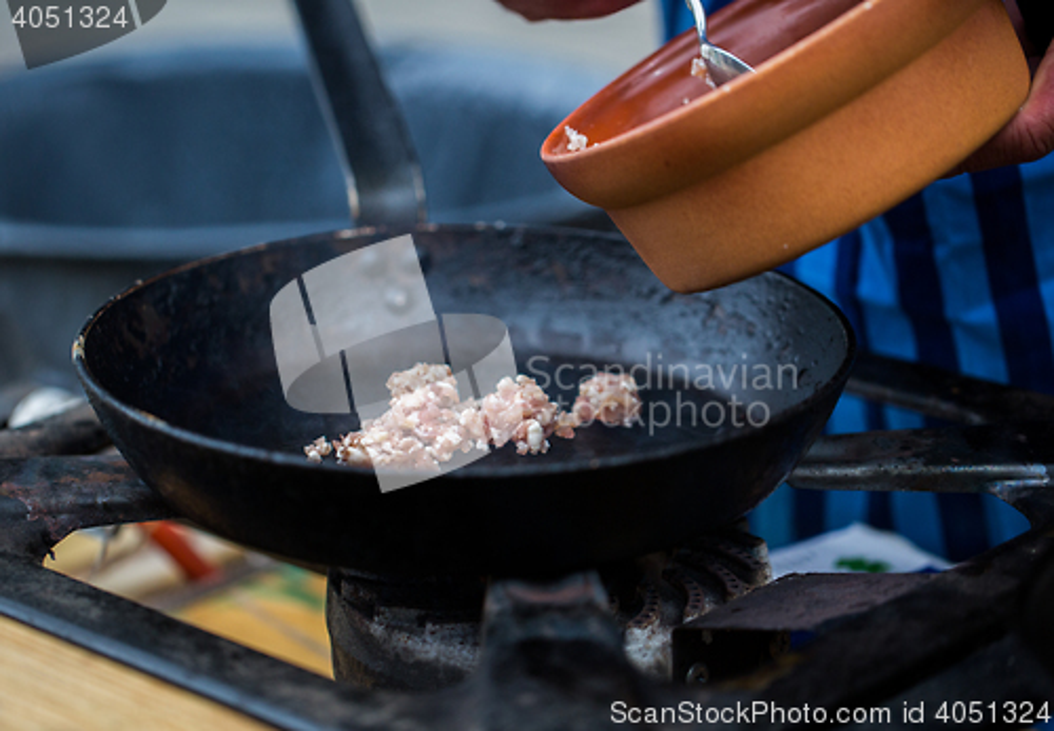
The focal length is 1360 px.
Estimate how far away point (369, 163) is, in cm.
63.7
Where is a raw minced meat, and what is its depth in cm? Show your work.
Pixel: (473, 422)
Edge pixels: (304, 447), (637, 397)
Size in the image = sqrt((637 - 304)^2 + (447 - 397)^2) = 337 px
Real size: about 12.4 cm
Distance = focal length * real size / size in the image = 1360 * 12.4 / 337 = 50.0 cm
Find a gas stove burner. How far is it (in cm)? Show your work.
Pixel: (454, 611)
Edge pixels: (332, 637), (770, 578)
Size in the image = sqrt((770 - 332)^2 + (637 - 578)^2) = 442 px
Real size: about 15.0 cm
Distance = focal length * real size / size in the image = 1360 * 15.0 / 442 = 46.2 cm
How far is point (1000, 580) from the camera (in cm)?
41.4
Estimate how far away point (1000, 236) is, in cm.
64.1
